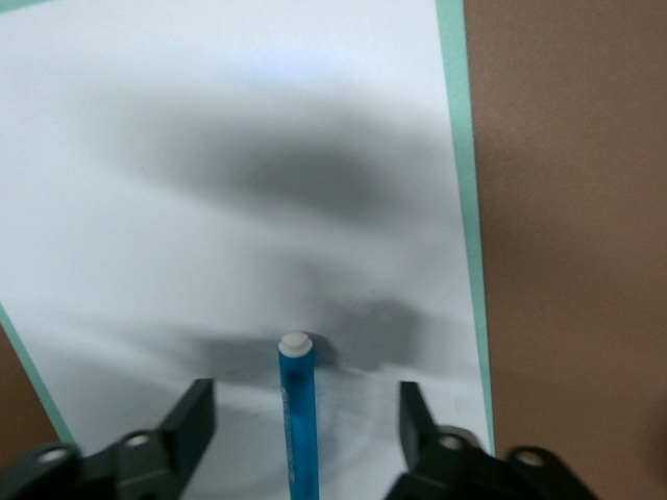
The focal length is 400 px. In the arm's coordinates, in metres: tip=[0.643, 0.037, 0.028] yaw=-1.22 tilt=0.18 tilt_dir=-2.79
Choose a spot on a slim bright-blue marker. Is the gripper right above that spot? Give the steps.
Slim bright-blue marker: pixel (297, 417)
Where the gripper would land: (311, 373)
Offset right in the image ≈ -0.007 m
Offset up in the image ≈ -0.023 m
Image right, in the arm's axes = (cos(yaw), sin(yaw)) = (cos(-1.22), sin(-1.22)) = (0.344, -0.939)
Image up, in the arm's axes = (-sin(yaw), cos(yaw)) = (0.939, 0.344)
Move = offset right × image right + offset up × image up = -0.007 × (0.344, -0.939) + (-0.023) × (0.939, 0.344) = (-0.024, -0.001) m
New position = tip + move = (0.643, 0.037) + (-0.024, -0.001) = (0.619, 0.036) m
Distance to move = √((-0.024)² + (-0.001)²) = 0.024 m
Lined up (within 0.02 m)? 0.024 ≥ 0.02, so no
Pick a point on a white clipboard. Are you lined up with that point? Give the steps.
White clipboard: pixel (261, 188)
Where the gripper would land: (311, 373)
Offset right in the image ≈ -0.019 m
Offset up in the image ≈ 0.082 m
Image right, in the arm's axes = (cos(yaw), sin(yaw)) = (cos(-1.22), sin(-1.22)) = (0.344, -0.939)
Image up, in the arm's axes = (-sin(yaw), cos(yaw)) = (0.939, 0.344)
Move = offset right × image right + offset up × image up = -0.019 × (0.344, -0.939) + 0.082 × (0.939, 0.344) = (0.070, 0.046) m
New position = tip + move = (0.643, 0.037) + (0.070, 0.046) = (0.713, 0.083) m
Distance to move = √(0.070² + 0.046²) = 0.084 m
Lined up (within 0.02 m)? 0.084 ≥ 0.02, so no
